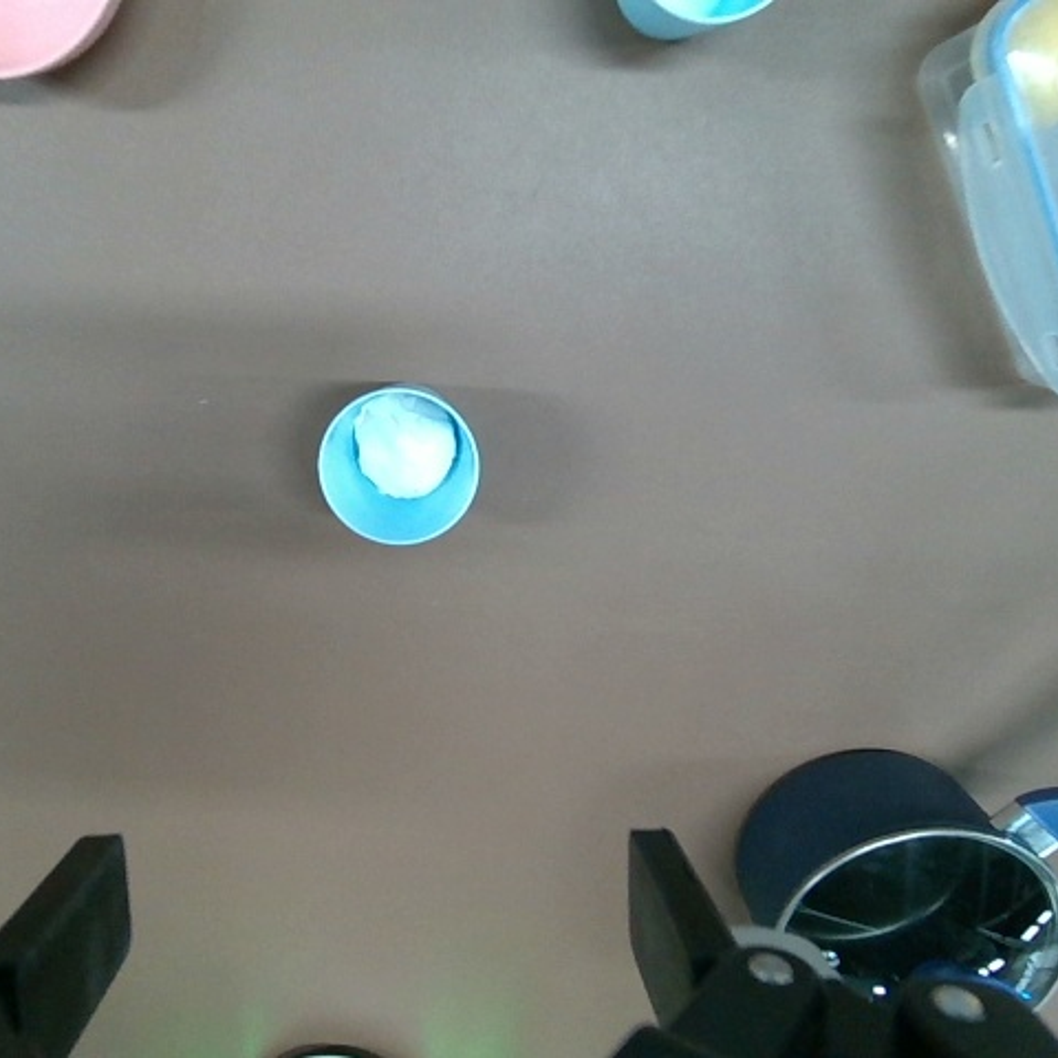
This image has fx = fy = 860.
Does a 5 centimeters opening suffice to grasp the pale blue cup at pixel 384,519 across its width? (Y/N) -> N.
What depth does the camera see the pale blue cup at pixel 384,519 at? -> Approximately 465 millimeters.
